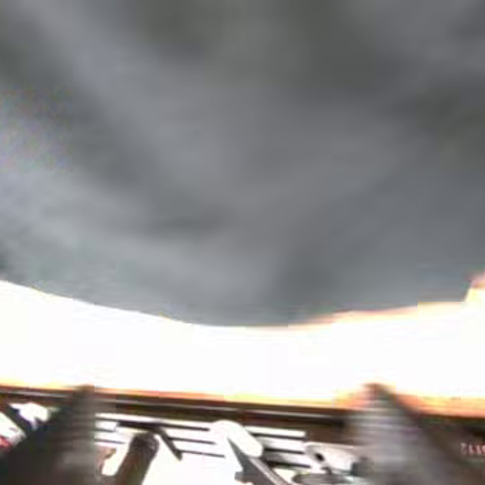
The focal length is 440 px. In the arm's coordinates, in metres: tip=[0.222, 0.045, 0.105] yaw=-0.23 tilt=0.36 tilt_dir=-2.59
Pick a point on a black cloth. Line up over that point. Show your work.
Black cloth: at (245, 148)
Going straight down, the gripper lands at: (316, 152)
Gap right in the picture: about -0.030 m
Gap up in the picture: about -0.003 m
Picture right, in the arm's axes = (cos(yaw), sin(yaw)) = (cos(-0.23), sin(-0.23)) = (0.974, -0.228)
Picture up, in the arm's axes = (-sin(yaw), cos(yaw)) = (0.228, 0.974)
Move = gap right * picture right + gap up * picture up = -0.030 * (0.974, -0.228) + (-0.003) * (0.228, 0.974) = (-0.030, 0.004) m
New position = tip + move = (0.222, 0.045) + (-0.030, 0.004) = (0.192, 0.049) m
Distance to move = sqrt((-0.030)^2 + 0.004^2) = 0.030 m
Lined up before moving (within 0.02 m)? 0.030 >= 0.02, so no
